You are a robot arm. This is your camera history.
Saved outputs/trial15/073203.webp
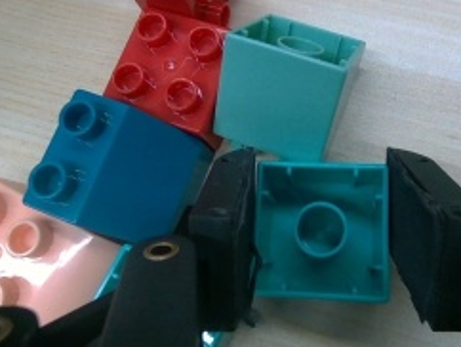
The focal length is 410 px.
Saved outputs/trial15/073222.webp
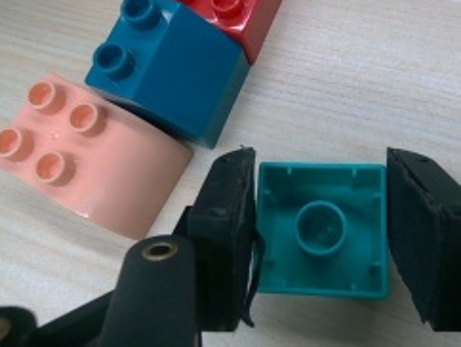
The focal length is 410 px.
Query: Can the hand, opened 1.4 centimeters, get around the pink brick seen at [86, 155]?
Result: nope
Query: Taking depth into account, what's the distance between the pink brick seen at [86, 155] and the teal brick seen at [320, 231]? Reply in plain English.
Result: Just about 7.0 centimeters.
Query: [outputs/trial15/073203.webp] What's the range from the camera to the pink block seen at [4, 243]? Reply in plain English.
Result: Estimated at 10.4 centimeters.
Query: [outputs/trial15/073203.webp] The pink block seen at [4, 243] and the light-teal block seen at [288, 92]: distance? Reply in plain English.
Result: Estimated: 8.1 centimeters.
